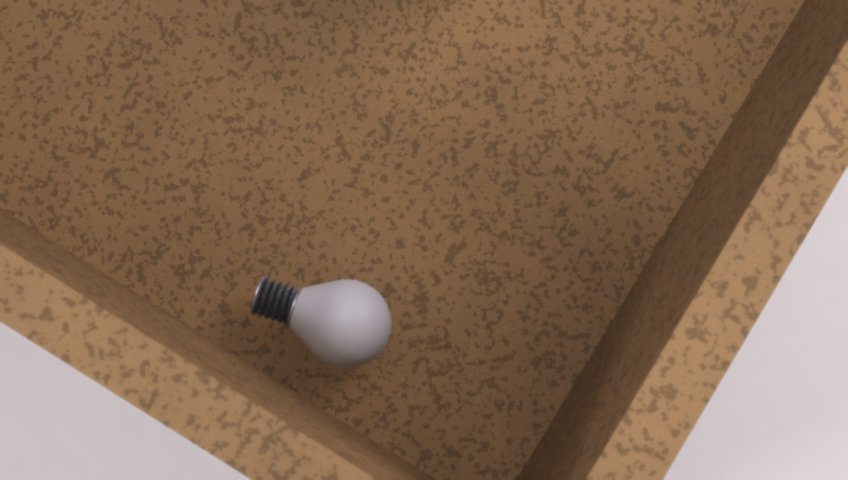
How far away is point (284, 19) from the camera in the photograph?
0.402m

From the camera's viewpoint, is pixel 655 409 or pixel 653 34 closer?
pixel 655 409

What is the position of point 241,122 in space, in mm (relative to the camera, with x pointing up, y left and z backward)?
(35, 55, -398)

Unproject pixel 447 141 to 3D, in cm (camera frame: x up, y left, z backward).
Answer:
(2.9, -0.7, -39.8)

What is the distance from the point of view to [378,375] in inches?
15.38

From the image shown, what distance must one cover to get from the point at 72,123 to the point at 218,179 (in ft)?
0.154

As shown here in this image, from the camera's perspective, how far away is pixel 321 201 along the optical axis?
15.59 inches

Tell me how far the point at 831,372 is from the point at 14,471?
24.3cm

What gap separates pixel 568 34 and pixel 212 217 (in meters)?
0.120

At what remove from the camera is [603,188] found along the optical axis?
39.7cm

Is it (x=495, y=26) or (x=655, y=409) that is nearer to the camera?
(x=655, y=409)

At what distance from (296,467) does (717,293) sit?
94mm

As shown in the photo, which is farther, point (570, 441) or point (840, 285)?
point (840, 285)

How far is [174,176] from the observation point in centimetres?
39.6

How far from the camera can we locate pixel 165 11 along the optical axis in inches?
15.81

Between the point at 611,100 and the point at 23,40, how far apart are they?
0.584 ft

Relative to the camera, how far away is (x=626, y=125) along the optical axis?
399 mm

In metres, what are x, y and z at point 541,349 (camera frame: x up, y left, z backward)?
(-0.032, -0.035, -0.392)

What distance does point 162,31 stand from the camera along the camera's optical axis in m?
0.401

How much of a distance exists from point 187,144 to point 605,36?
13.0 cm

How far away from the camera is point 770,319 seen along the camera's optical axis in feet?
1.300

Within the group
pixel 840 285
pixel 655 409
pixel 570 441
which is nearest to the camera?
pixel 655 409

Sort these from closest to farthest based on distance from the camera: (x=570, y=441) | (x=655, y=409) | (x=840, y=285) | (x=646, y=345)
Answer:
(x=655, y=409), (x=646, y=345), (x=570, y=441), (x=840, y=285)
